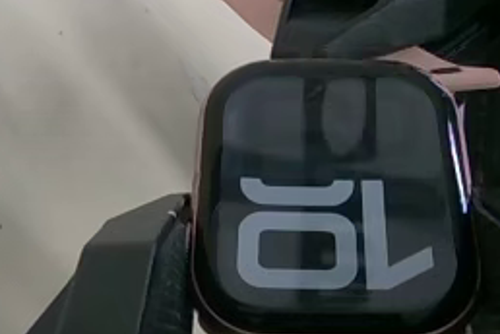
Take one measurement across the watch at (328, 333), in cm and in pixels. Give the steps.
Physical size ~ 2.8 cm
Edges: (210, 333), (462, 333)
Size in pixels = 462 - 210 = 252 px
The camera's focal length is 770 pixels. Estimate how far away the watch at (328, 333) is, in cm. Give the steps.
Distance = focal length * physical size / size in pixels = 770 * 2.8 / 252 = 8.6 cm
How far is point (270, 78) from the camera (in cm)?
10.4
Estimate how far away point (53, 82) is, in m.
0.21
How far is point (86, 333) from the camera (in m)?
0.07
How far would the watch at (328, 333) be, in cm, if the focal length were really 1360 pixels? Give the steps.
Distance = focal length * physical size / size in pixels = 1360 * 2.8 / 252 = 15.1 cm
